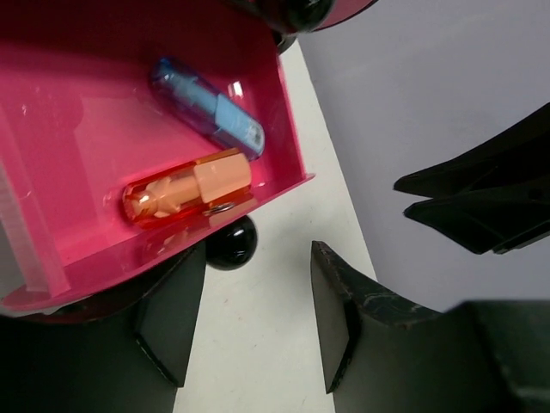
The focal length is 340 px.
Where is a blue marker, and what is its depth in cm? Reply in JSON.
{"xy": [206, 107], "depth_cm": 17.7}
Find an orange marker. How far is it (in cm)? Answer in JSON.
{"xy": [185, 190], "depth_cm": 15.2}
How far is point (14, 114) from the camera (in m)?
0.11
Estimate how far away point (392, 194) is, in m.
0.63
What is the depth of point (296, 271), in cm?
38.4
